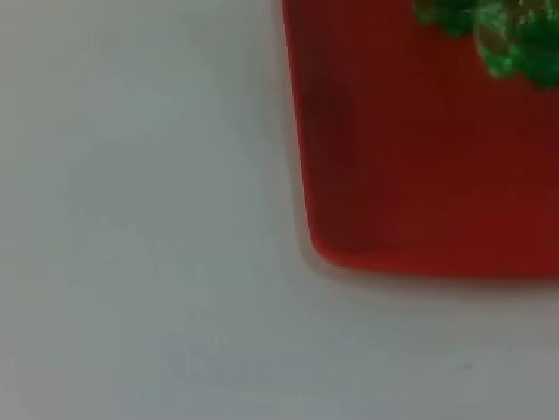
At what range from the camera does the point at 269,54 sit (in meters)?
0.625

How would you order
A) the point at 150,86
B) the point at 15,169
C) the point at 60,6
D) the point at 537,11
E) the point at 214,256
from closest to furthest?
1. the point at 537,11
2. the point at 214,256
3. the point at 15,169
4. the point at 150,86
5. the point at 60,6

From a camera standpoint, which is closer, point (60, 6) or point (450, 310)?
point (450, 310)

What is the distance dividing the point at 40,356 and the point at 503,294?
0.800 feet

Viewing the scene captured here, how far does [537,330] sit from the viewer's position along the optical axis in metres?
0.469

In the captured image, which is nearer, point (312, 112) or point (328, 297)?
point (328, 297)

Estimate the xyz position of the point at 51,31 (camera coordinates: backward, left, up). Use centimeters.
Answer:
(-65.0, 16.3, 12.7)

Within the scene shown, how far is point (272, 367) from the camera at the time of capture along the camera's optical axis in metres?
0.456

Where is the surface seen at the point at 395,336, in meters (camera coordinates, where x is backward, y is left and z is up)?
(-0.467, -0.059, -0.065)

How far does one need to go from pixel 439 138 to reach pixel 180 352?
0.695 ft

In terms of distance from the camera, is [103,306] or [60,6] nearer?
[103,306]

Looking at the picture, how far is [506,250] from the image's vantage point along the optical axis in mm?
492

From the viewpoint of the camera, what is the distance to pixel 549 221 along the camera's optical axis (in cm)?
51.4

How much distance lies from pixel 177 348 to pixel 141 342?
0.76 inches

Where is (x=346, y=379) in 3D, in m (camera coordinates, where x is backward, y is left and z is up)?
(-0.451, -0.033, -0.084)

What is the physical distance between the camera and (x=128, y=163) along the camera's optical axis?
1.829 ft

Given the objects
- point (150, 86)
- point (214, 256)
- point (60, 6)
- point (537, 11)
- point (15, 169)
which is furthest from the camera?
point (60, 6)

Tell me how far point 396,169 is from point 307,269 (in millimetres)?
90

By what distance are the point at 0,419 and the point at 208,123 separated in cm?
23.0

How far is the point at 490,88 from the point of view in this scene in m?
0.591

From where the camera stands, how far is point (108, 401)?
0.444 meters

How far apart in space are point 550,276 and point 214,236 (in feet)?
0.596

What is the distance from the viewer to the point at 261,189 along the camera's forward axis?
540mm
